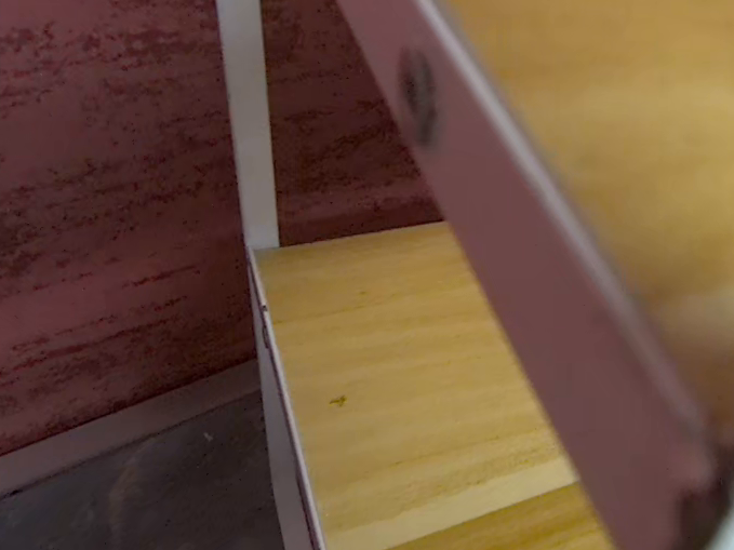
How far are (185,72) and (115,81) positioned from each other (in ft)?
0.090

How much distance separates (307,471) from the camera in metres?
0.221

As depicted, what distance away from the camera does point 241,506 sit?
39.6 cm

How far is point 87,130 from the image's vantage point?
1.124ft

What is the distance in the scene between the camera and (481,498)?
0.215m

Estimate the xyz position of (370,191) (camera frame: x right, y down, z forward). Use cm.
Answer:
(0.5, -4.6, 44.0)

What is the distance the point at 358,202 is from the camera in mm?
442

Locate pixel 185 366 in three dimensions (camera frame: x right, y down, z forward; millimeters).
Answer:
(-98, 49, 464)

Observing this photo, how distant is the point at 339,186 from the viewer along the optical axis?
0.427 meters

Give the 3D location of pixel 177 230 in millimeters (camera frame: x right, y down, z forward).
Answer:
(-88, -21, 397)

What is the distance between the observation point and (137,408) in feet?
1.479

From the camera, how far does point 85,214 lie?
1.211 ft

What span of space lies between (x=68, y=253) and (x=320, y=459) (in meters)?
0.204

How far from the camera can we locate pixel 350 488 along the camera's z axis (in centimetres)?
21.8

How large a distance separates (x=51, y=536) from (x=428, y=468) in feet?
0.780
